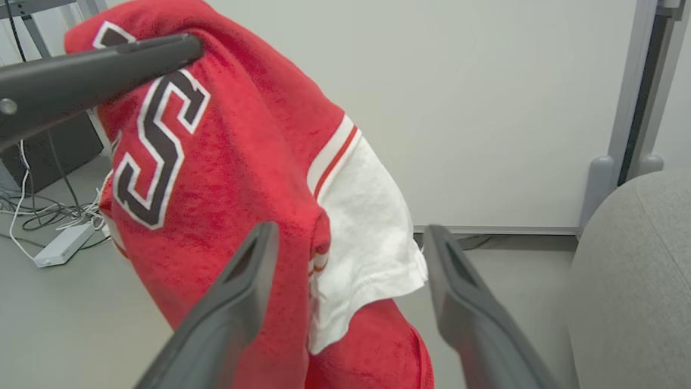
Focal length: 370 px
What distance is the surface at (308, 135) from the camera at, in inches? about 6.3 in
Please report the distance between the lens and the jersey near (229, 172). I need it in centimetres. about 14.4 cm
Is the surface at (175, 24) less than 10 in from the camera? yes
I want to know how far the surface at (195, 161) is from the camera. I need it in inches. about 5.6 in
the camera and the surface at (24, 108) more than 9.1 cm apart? yes
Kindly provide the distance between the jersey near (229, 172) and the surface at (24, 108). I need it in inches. about 2.6 in
